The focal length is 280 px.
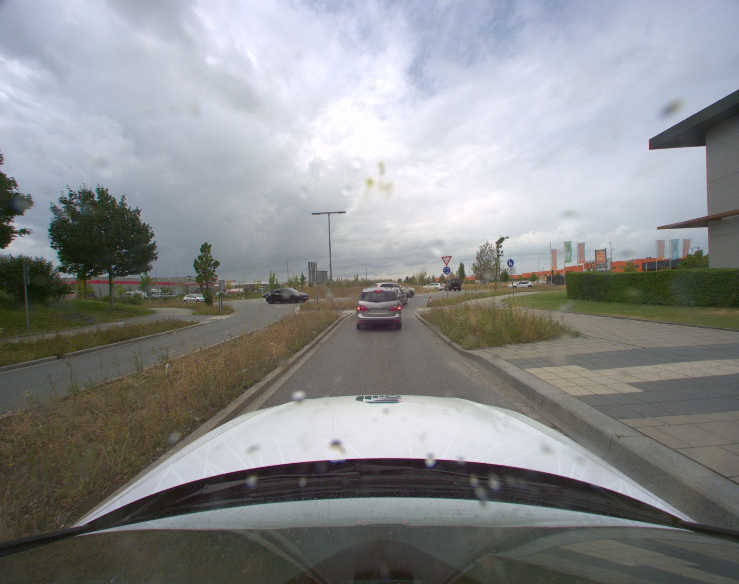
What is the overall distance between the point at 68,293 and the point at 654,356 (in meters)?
29.9

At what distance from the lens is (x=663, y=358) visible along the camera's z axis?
4.48 m

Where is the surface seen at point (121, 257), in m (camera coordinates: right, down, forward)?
(-16.49, -2.08, 18.02)

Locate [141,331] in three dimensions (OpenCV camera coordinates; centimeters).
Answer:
(-932, 161, 1107)

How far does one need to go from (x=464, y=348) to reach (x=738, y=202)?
59.0ft

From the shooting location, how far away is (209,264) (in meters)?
26.5

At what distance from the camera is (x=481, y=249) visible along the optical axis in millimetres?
67911

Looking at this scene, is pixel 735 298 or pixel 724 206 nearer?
pixel 735 298

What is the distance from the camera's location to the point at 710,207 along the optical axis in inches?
576

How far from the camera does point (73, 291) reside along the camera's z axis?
1953 centimetres

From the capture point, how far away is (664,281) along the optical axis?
11212 millimetres

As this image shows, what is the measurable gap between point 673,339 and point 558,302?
1096cm

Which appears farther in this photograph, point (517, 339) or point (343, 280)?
point (343, 280)

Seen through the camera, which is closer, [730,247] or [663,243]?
[730,247]

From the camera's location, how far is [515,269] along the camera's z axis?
772 inches

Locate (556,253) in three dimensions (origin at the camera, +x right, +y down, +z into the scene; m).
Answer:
(37.72, -7.62, 57.47)

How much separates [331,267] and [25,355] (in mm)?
15017

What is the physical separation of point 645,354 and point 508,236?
87.0ft

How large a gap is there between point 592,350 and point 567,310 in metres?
7.51

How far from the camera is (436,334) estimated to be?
927 cm

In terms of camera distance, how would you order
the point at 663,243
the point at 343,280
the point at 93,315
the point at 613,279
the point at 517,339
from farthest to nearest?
the point at 663,243 > the point at 343,280 > the point at 93,315 > the point at 613,279 > the point at 517,339

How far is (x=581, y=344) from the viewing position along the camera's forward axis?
587cm

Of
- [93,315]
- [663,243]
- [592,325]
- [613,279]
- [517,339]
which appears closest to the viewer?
[517,339]
